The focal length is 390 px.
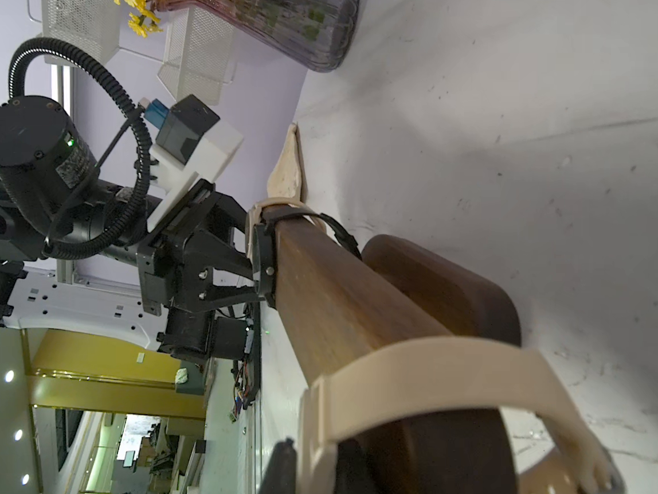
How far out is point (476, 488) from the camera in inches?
2.76

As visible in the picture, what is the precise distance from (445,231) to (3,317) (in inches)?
21.93

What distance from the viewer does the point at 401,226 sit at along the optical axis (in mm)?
261

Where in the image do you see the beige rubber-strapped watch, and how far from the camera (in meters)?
(422,377), 0.076 meters

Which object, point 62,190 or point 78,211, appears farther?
point 78,211

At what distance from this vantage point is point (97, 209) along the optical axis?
0.287 meters

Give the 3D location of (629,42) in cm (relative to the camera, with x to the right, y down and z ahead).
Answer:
(10.4, -6.6, 13.8)

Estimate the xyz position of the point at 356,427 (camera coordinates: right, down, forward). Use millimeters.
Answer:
(5, 32, 74)

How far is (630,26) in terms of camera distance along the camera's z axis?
139 mm

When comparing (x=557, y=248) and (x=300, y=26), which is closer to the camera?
(x=557, y=248)

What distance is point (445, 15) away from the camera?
25.7cm

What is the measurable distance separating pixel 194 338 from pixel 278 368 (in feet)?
0.557

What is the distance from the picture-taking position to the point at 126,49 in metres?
0.618

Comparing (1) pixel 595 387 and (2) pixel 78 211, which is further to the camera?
(2) pixel 78 211

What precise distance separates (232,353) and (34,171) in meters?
0.429

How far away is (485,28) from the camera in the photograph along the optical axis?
215 millimetres

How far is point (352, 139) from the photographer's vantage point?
380 mm

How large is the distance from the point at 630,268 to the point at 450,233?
0.091 metres
